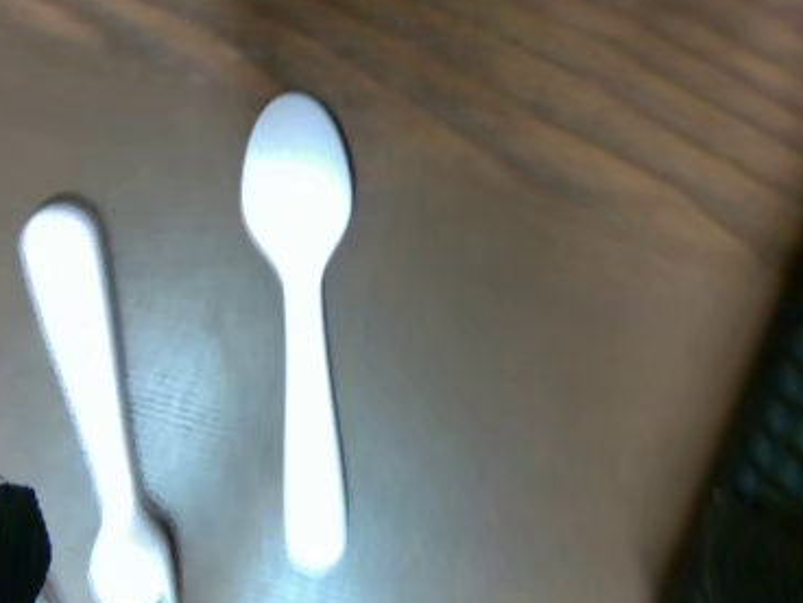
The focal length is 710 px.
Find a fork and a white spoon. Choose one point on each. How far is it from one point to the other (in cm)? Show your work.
Fork: at (62, 237), depth ≈ 21.9 cm
White spoon: at (295, 188), depth ≈ 21.8 cm
Difference across the image ≈ 7.4 cm
Depth difference = 21.9 - 21.8 = 0.1 cm
Total distance = √(difference across the image² + depth difference²) = √(7.4² + 0.1²) = 7.4 cm
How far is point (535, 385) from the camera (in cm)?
24.5
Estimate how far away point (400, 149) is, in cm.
22.4
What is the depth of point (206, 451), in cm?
24.2
